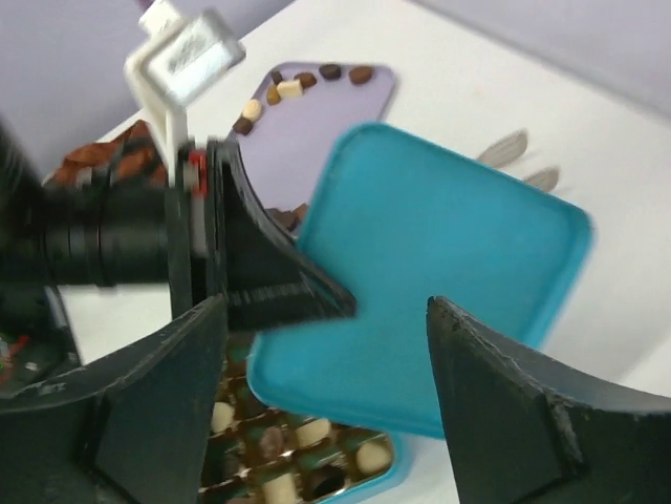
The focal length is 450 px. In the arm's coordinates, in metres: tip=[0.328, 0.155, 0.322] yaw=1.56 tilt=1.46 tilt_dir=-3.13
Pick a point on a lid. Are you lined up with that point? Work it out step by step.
Lid: at (426, 226)
Where the gripper would land if lowered straight down: (397, 427)
Gap right in the picture ~ 0.037 m
Gap up in the picture ~ 0.093 m
Picture right, in the arm's axes = (cos(yaw), sin(yaw)) = (cos(1.56), sin(1.56)) = (0.011, 1.000)
Picture up, in the arm's axes = (-sin(yaw), cos(yaw)) = (-1.000, 0.011)
Move = gap right * picture right + gap up * picture up = 0.037 * (0.011, 1.000) + 0.093 * (-1.000, 0.011) = (-0.093, 0.038) m
Goal = tip + move = (0.328, 0.155) + (-0.093, 0.038) = (0.235, 0.193) m
Distance to move = sqrt((-0.093)**2 + 0.038**2) = 0.100 m
Lined up (within 0.02 m)? 0.100 >= 0.02, so no
